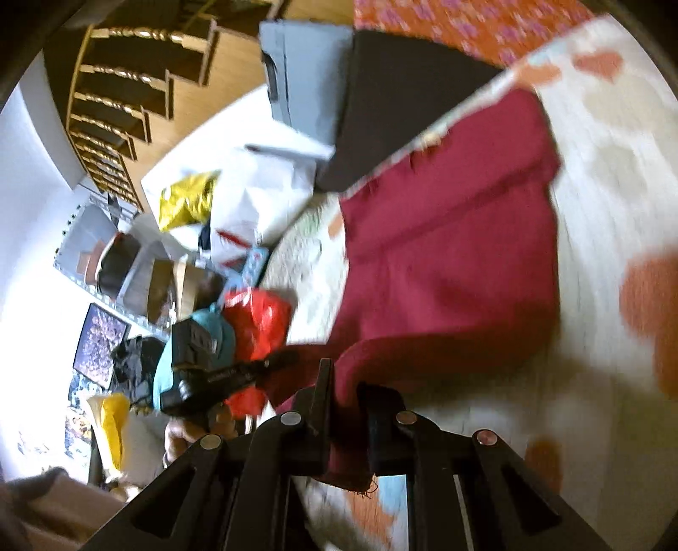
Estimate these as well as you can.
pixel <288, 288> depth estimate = 73.8 cm
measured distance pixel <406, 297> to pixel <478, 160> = 17.7 cm
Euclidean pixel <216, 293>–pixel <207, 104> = 79.6 cm
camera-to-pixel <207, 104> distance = 67.7 cm
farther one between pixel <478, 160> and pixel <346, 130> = pixel <346, 130>
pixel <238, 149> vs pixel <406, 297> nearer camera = pixel <406, 297>
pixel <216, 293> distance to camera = 103.9 cm
